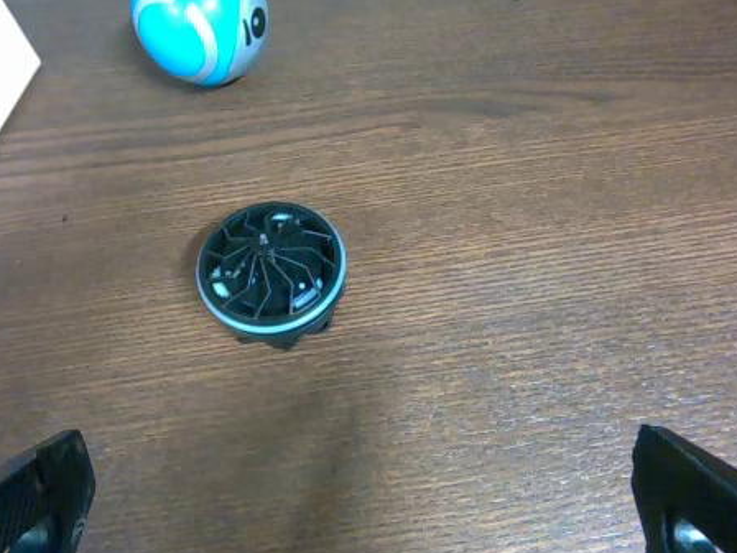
> A person stands in front of the camera, facing it. Which of their hands, right or left, is nearer to the blue ball?
right
> Suppose the blue ball gets bumped rightward in the photo. Does that move it toward the centre?
yes
> If this photo were flipped upside down, would the black finned disc appear above the blue ball?
yes
